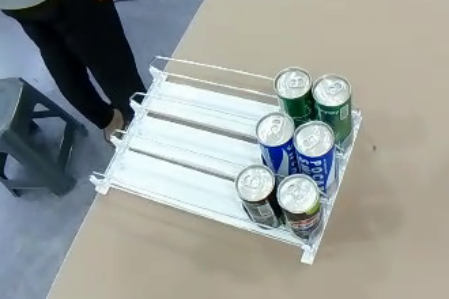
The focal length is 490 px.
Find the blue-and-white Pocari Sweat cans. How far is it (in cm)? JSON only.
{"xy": [314, 155], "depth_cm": 59.4}
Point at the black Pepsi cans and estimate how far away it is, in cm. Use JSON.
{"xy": [301, 205], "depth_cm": 59.0}
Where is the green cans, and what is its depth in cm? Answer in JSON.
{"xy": [332, 109], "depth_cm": 62.2}
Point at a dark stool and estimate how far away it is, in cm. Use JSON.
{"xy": [12, 128], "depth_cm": 156.5}
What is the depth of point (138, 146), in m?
0.82
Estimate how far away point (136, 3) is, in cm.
229.9
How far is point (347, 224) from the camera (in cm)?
69.5
